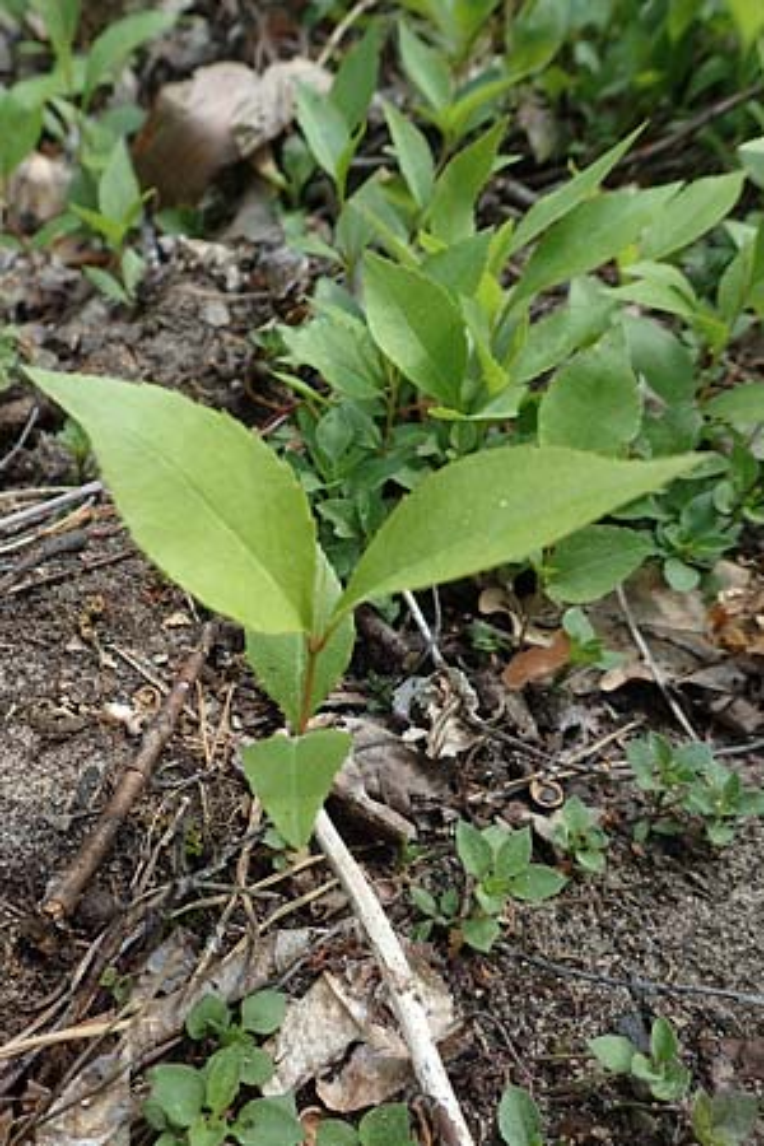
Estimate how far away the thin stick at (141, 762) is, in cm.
32.4
